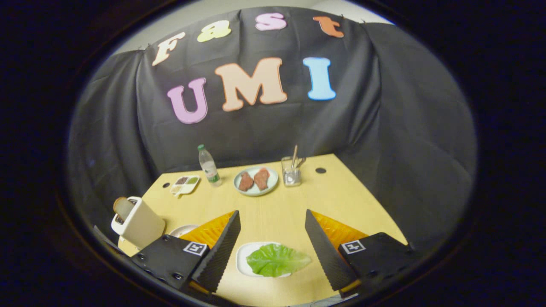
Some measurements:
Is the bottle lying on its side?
No, the bottle is standing upright.
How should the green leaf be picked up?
Pinch it lightly so the leaf doesn't tear or crush.
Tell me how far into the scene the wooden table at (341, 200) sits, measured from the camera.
The camera is separated from the wooden table at (341, 200) by 0.479 metres.
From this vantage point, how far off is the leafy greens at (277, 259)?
The camera is separated from the leafy greens at (277, 259) by 0.254 metres.
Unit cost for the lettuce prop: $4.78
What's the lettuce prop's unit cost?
$4.78
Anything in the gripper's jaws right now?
No, they're open and empty
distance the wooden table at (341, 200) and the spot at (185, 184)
The distance separating the wooden table at (341, 200) and the spot at (185, 184) is roughly 0.757 metres.
